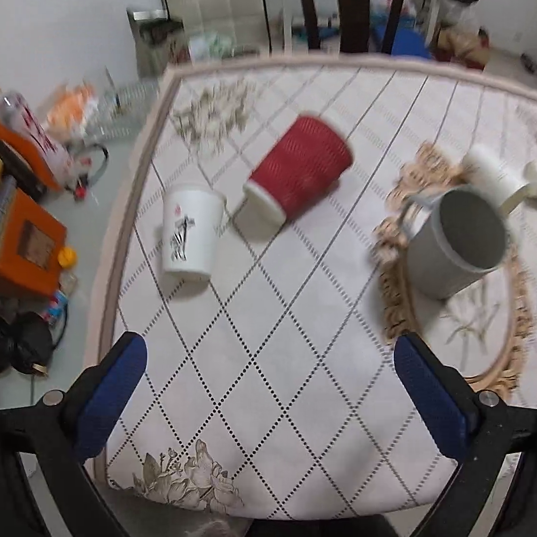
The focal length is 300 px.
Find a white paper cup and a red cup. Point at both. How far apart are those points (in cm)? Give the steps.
White paper cup: at (193, 208), depth ≈ 29.8 cm
Red cup: at (311, 155), depth ≈ 30.2 cm
Offset in the image plane ≈ 13.2 cm
Depth offset = 30.2 − 29.8 = 0.4 cm
Straight-line distance = √(offset in the image plane² + depth offset²) = √(13.2² + 0.4²) = 13.2 cm
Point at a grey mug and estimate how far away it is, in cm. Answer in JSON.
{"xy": [461, 241], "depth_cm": 26.6}
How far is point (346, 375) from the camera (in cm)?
27.4
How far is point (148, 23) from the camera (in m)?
0.74
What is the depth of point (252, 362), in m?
0.29
